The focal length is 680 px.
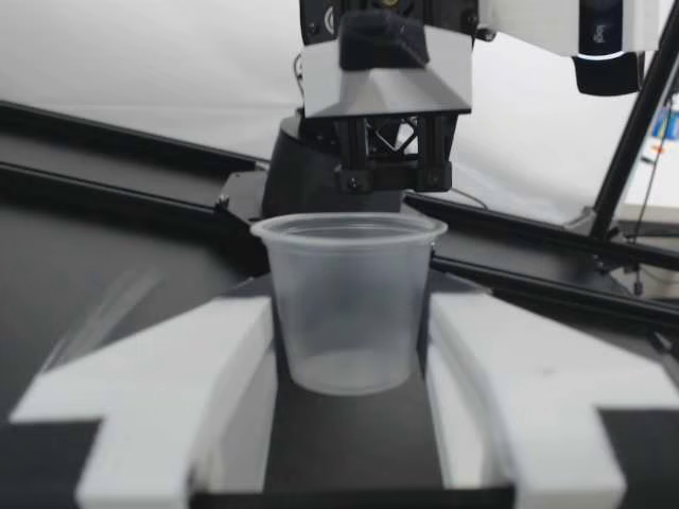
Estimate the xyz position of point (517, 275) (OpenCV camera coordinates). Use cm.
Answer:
(14.2, 2.2, 61.3)

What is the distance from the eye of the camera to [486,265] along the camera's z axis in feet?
2.013

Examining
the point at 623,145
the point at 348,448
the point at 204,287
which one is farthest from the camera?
the point at 623,145

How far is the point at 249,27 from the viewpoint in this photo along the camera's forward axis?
82.6 centimetres

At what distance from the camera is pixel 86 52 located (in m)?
0.798

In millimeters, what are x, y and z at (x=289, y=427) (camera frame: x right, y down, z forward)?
(-40, 100, 380)

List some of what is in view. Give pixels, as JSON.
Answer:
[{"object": "cup", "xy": [351, 302]}]

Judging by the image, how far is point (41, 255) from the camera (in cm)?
47.7

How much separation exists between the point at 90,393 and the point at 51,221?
510 mm

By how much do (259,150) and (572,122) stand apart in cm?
38.2

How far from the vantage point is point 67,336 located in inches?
15.88

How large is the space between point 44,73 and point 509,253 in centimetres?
57.5

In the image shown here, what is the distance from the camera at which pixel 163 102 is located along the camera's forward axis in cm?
84.1

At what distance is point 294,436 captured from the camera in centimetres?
37.4

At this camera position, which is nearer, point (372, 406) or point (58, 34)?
point (372, 406)

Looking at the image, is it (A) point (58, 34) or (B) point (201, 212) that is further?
(A) point (58, 34)

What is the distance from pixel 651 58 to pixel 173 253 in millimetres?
520

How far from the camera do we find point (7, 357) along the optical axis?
0.373m
